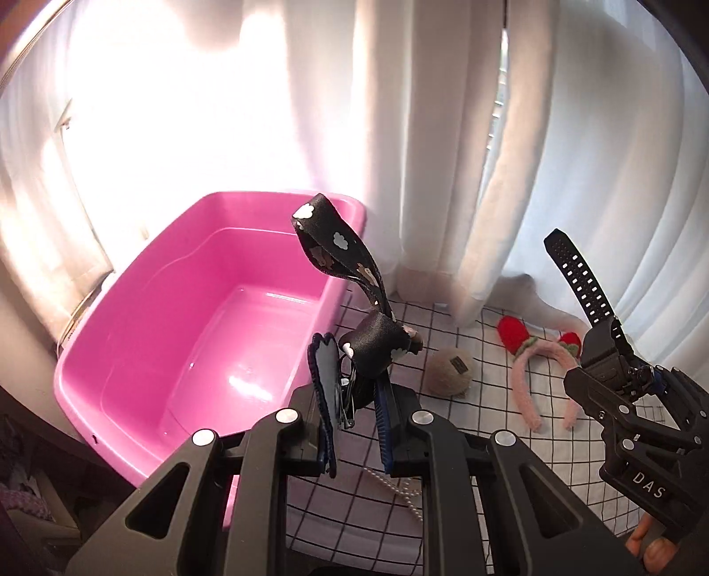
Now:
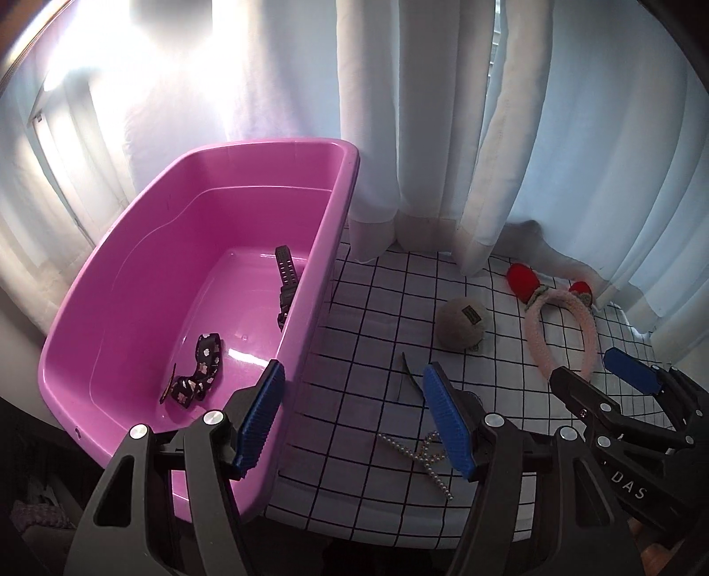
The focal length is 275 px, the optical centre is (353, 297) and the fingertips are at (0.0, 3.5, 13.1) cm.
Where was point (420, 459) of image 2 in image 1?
[401, 493]
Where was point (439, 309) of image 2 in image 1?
[430, 358]
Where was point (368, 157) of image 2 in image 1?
[374, 214]
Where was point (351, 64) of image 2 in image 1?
[364, 128]
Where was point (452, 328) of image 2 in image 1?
[440, 377]
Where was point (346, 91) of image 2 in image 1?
[358, 151]
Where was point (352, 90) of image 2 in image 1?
[363, 152]
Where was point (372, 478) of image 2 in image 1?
[356, 507]
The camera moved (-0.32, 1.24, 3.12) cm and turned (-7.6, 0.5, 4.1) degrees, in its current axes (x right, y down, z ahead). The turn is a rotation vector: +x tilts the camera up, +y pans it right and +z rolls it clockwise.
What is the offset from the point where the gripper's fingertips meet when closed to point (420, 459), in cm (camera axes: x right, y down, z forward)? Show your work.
In image 1: (401, 493)
Lens distortion: too large to triangulate
Estimated depth ≈ 25.3 cm
Right of the camera ≈ 7.2 cm
Down from the camera ≈ 17.6 cm
Offset = (right, down, depth) − fingertips = (7.2, 17.6, 25.3) − (0.0, 3.5, 13.1) = (7.2, 14.1, 12.2) cm
Would the fingertips close on that exact spot? no
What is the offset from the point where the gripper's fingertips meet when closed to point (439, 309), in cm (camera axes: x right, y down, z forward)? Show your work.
In image 1: (430, 358)
Lens distortion: too large to triangulate
Estimated depth ≈ 33.4 cm
Right of the camera ≈ 10.8 cm
Down from the camera ≈ 1.5 cm
Offset = (right, down, depth) − fingertips = (10.8, 1.5, 33.4) − (0.0, 3.5, 13.1) = (10.8, -2.0, 20.3) cm
Would the fingertips close on that exact spot? no
